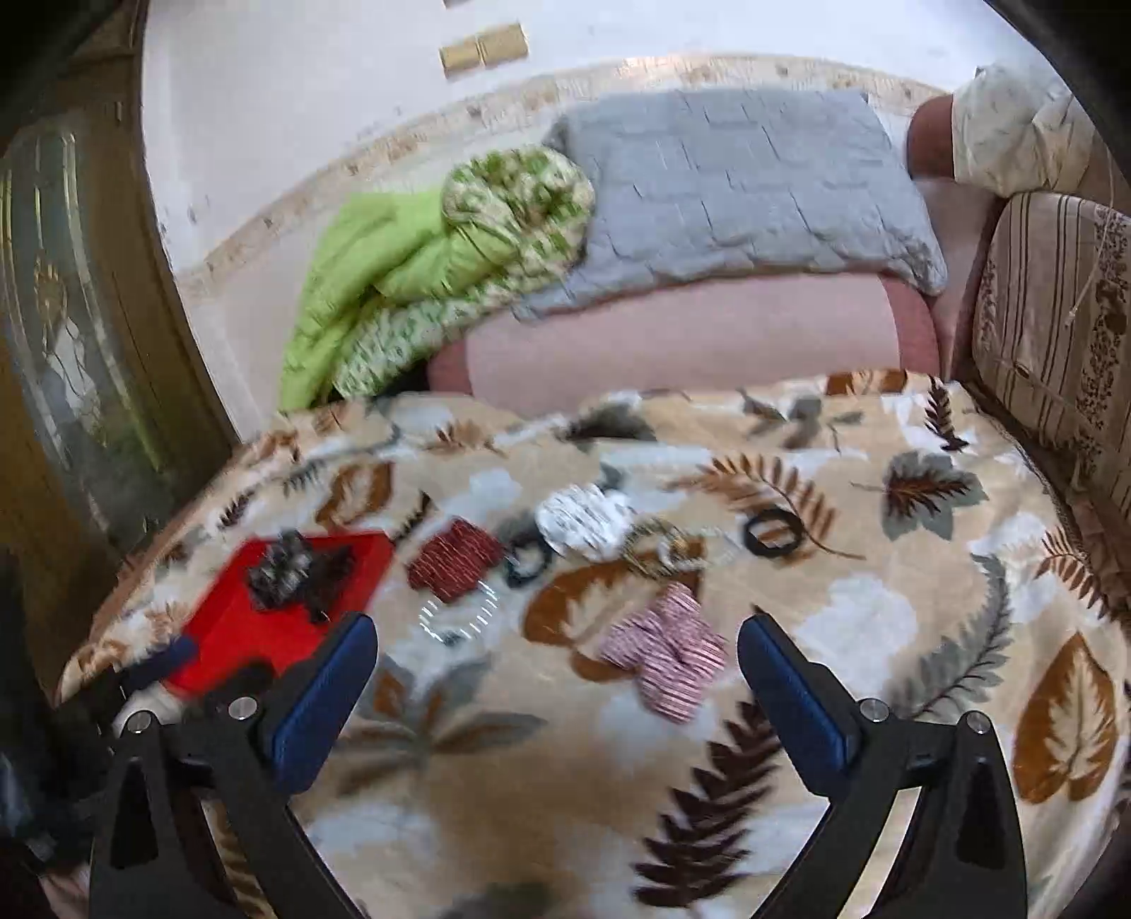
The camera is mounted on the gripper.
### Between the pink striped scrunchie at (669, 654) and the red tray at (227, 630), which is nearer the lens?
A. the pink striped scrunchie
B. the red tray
A

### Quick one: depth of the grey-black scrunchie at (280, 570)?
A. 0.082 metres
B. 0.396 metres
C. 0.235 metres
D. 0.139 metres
B

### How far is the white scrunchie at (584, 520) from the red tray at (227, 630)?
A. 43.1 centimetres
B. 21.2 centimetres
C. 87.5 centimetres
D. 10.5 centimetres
A

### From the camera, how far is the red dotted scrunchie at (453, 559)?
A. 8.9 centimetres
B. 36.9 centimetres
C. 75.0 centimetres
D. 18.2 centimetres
B

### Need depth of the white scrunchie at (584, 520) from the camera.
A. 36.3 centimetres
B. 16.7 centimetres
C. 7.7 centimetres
A

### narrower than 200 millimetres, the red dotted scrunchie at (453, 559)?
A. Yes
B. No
A

